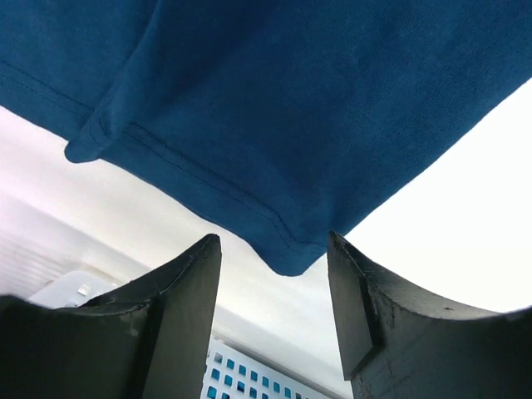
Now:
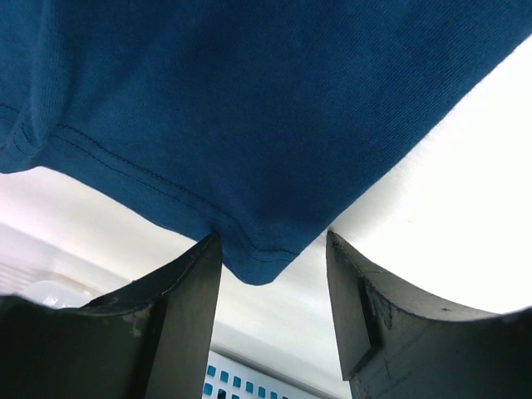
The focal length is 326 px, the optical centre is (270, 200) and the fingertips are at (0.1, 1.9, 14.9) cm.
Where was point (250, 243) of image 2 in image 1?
[290, 235]
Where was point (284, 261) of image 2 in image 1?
[316, 254]
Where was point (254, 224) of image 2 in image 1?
[297, 217]
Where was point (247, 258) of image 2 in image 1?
[284, 250]
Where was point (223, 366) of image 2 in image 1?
[240, 361]
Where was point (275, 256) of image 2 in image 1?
[309, 249]
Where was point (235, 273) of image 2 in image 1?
[270, 264]
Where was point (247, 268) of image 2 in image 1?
[283, 259]
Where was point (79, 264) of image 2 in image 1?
[111, 255]
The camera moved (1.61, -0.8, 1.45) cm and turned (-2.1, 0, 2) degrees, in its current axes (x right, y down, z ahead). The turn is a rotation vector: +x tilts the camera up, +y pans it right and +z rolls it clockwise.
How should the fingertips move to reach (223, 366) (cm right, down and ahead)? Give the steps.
Match in image 1: (240, 361)
Lens distortion: small
Corrected for the turn = (240, 361) rotated by (2.1, 0, -2) degrees = (246, 347)
Shift in x = 246 - 223 = 23 px
Pixels from centre = 246 - 270 = -24 px
Depth = (focal length · move right - pixels from centre · move ahead) / shift = (326 · 1.61 - (-24) · 1.45) / 23 = (524.86 - (-34.8)) / 23 = 559.66 / 23 = 24.3 cm
Right of the camera ≈ -3.5 cm
Down from the camera ≈ 12.6 cm
From the fingertips = (right, down, depth) - fingertips = (-3.5, 12.6, 24.3) - (0.1, 1.9, 14.9) = (-3.6, 10.7, 9.4) cm
If I closed now, would that point be between the fingertips? no
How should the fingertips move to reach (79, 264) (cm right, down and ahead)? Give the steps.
Match in image 1: (111, 255)
Lens distortion: small
Corrected for the turn = (111, 255) rotated by (2.1, 0, -2) degrees = (114, 248)
Shift in x = 114 - 79 = 35 px
Pixels from centre = 114 - 270 = -156 px
Depth = (focal length · move right - pixels from centre · move ahead) / shift = (326 · 1.61 - (-156) · 1.45) / 35 = (524.86 - (-226.2)) / 35 = 751.06 / 35 = 21.5 cm
Right of the camera ≈ -12.8 cm
Down from the camera ≈ 4.3 cm
From the fingertips = (right, down, depth) - fingertips = (-12.8, 4.3, 21.5) - (0.1, 1.9, 14.9) = (-12.9, 2.4, 6.6) cm
If I closed now, would that point be between the fingertips? no
